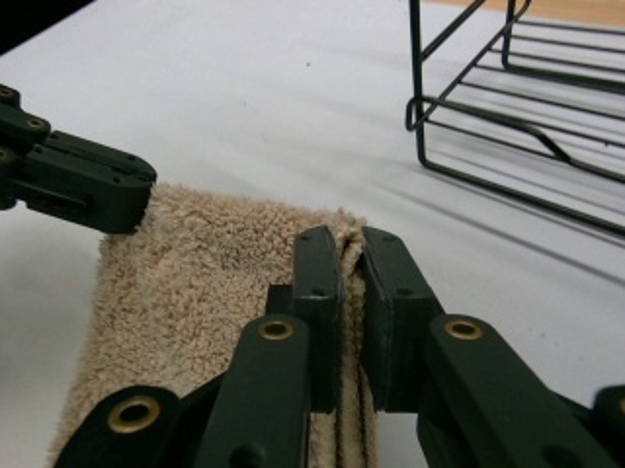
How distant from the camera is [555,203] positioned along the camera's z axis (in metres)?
0.207

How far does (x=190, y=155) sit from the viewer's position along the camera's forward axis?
0.300 meters

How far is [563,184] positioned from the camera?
21.6 centimetres

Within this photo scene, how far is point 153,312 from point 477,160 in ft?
0.614

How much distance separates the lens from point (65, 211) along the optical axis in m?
0.151

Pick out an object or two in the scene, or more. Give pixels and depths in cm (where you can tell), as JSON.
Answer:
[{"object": "black wire rack", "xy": [569, 125]}, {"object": "white desk", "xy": [237, 88], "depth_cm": 34.1}, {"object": "tan towel", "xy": [196, 293], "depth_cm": 14.2}]

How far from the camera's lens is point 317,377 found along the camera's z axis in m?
0.077

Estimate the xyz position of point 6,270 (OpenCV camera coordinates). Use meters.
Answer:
(-0.194, 0.023, 0.265)

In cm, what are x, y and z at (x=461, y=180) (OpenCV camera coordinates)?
(8.1, -2.9, 23.2)

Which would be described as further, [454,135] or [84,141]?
[454,135]

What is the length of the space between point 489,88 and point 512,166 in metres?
0.073

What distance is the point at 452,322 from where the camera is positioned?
0.070m

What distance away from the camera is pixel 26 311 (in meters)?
0.240

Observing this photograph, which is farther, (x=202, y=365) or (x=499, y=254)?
(x=499, y=254)

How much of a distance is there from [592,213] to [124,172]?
0.684 feet

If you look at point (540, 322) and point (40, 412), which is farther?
point (40, 412)

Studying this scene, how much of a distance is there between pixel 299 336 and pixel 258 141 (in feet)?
0.793

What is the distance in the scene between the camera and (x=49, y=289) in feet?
0.809
